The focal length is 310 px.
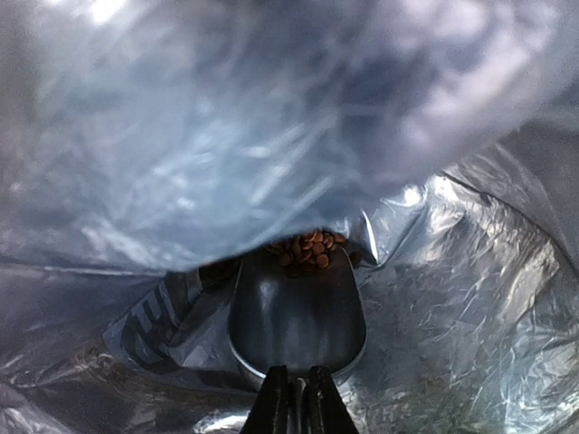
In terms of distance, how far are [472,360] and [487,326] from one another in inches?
0.90

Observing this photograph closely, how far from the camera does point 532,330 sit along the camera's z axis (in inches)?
5.74

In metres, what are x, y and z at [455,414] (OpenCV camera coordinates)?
(0.095, 0.117, 0.136)

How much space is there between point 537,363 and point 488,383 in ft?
0.124

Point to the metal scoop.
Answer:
[298,316]

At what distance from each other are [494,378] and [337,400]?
5.50 inches

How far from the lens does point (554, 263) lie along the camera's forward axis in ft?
0.522

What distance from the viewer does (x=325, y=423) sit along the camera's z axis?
61 mm

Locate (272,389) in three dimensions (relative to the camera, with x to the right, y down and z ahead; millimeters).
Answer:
(-6, 48, 76)

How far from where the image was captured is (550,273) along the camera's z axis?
0.157m

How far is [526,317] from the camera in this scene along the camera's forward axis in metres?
0.151

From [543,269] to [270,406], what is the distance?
0.655 ft

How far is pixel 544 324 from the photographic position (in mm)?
145

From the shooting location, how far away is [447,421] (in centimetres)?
13.5

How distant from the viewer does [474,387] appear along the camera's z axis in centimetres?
14.1
